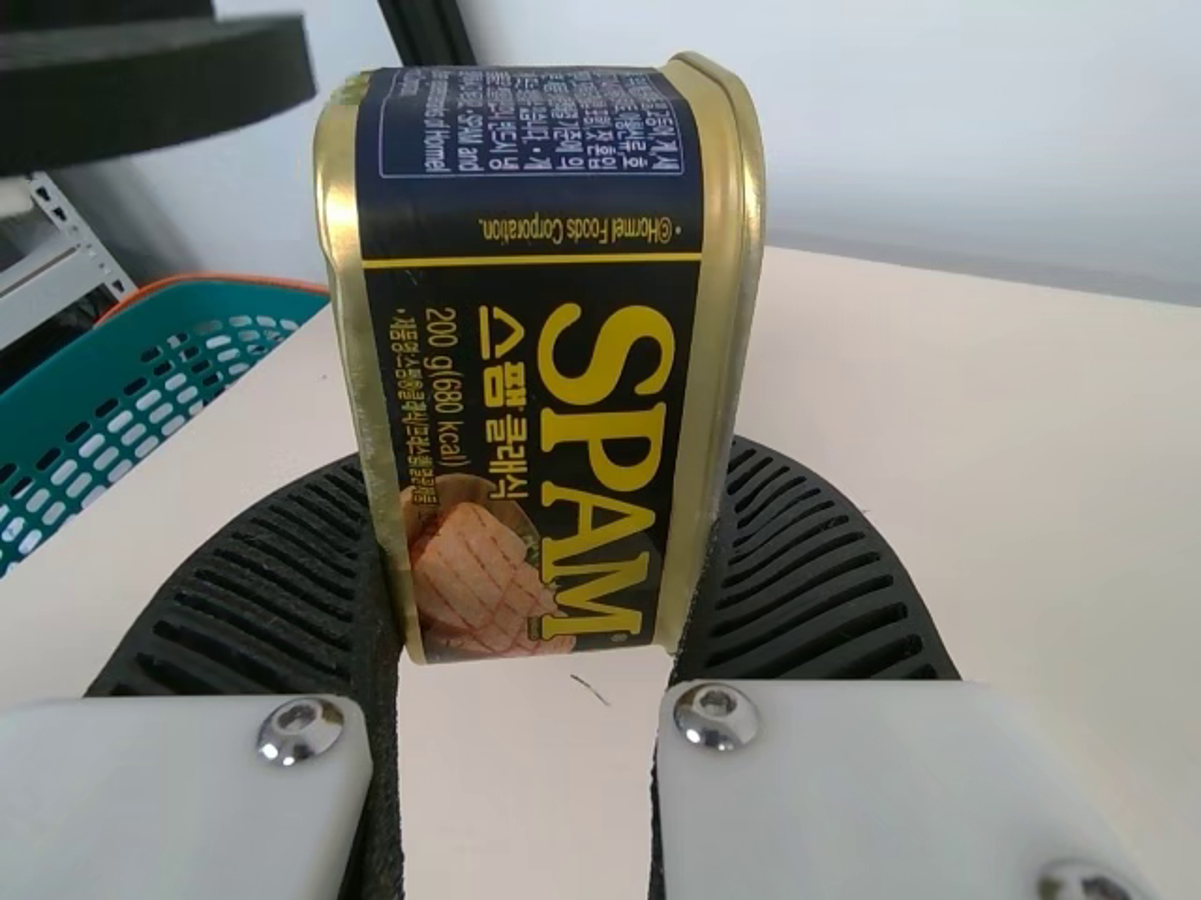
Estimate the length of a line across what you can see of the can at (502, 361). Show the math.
Physical size ~ 4.6 cm
Edge pixels: (344, 369), (745, 350)
Apparent size = sqrt((745 - 344)**2 + (369 - 350)**2) = 401 px
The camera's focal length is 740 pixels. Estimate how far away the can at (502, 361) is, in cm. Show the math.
Distance = focal length * physical size / apparent size = 740 * 4.6 / 401 = 8.5 cm
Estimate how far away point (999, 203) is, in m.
0.43
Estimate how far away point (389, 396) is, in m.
0.08
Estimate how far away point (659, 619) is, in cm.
11.0
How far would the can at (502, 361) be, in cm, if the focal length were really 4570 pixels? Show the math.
Distance = focal length * physical size / apparent size = 4570 * 4.6 / 401 = 52.4 cm
